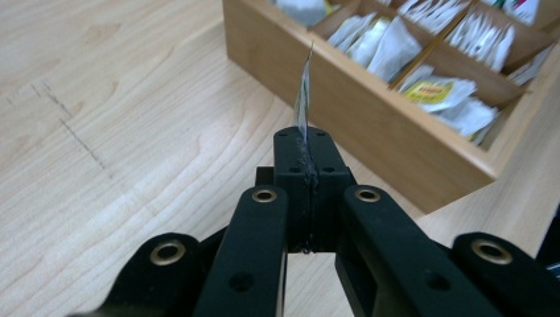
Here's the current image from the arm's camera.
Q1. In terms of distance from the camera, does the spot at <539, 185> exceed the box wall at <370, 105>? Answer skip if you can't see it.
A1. yes

